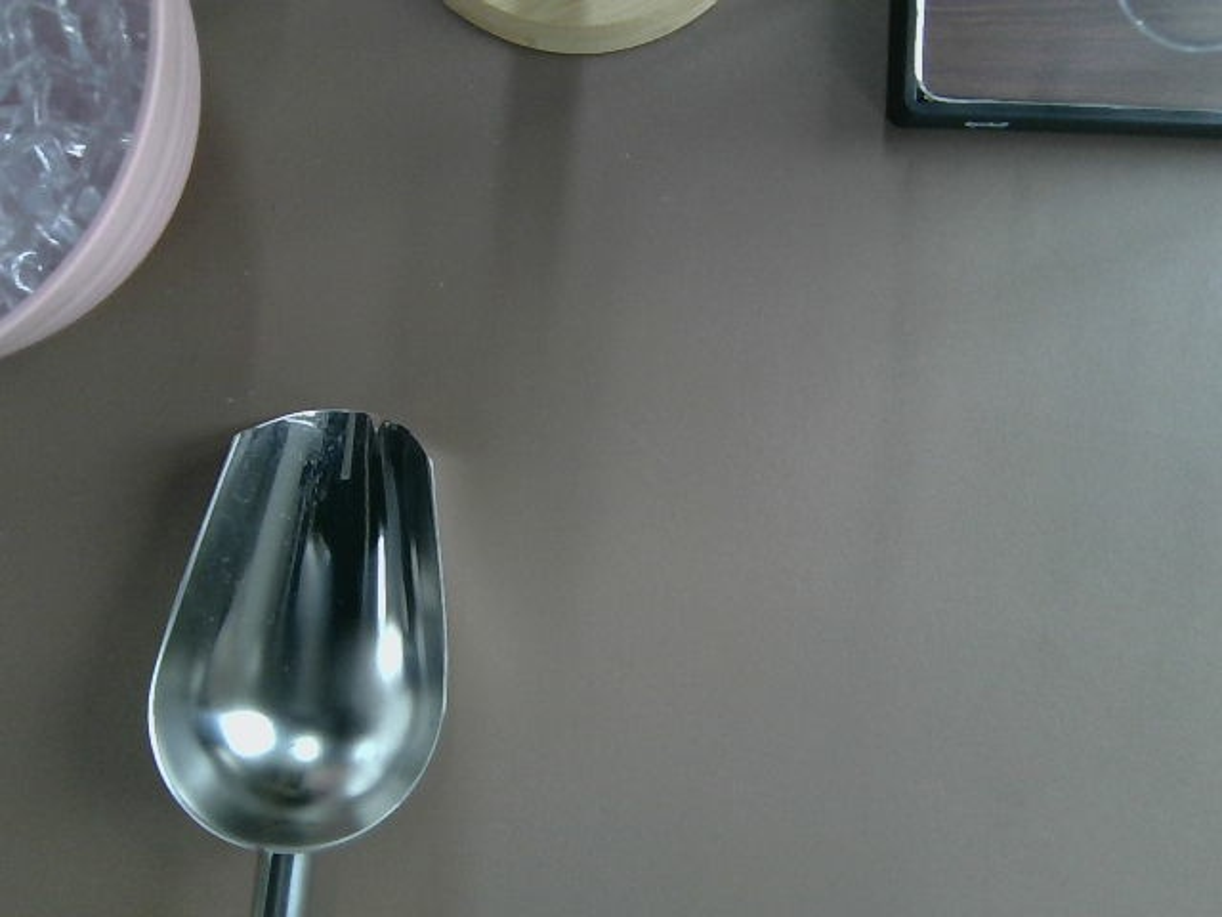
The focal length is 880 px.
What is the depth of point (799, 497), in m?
0.33
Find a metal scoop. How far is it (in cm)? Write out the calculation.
Position in the image: (298, 688)
Opposite edges: (251, 846), (383, 423)
Size in the image = sqrt((383 - 251)**2 + (846 - 423)**2) = 443 px
Physical size ~ 14.6 cm
Depth = focal length * physical size / size in the image = 880 * 14.6 / 443 = 29.0 cm
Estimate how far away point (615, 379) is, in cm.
32.9
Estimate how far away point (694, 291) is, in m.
0.33
